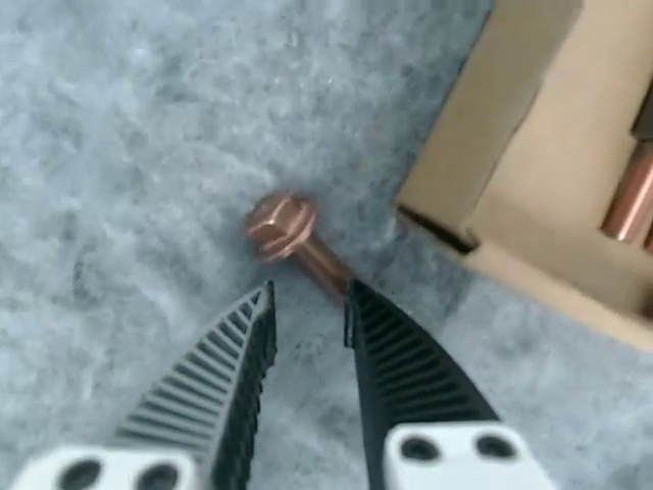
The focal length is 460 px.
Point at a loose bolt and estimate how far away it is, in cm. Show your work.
Pixel: (284, 228)
Edges: (252, 210), (341, 260)
Size in the image = √((341 − 252)² + (260 − 210)²) = 102 px
Actual size ≈ 2.9 cm
Depth = focal length × actual size ÷ size in the image = 460 × 2.9 ÷ 102 = 13.1 cm
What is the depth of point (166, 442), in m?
0.08
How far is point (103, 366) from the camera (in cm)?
12.9
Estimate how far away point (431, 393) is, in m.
0.09
